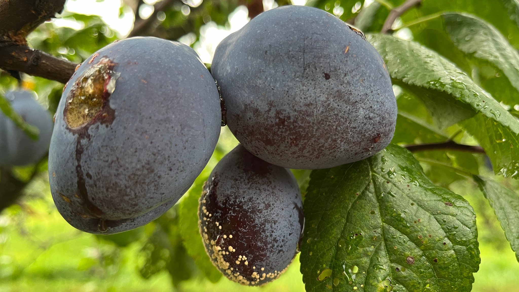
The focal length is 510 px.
Of pixel (276, 187) and the tree branch at (445, 147), the one in front from the camera's view is pixel (276, 187).
The additional distance from the camera to pixel (277, 248), beyond the rotting plum at (131, 134), is 3.2 centimetres.
As the crow flies, the rotting plum at (131, 134) to the tree branch at (445, 147) is 11.8 centimetres.
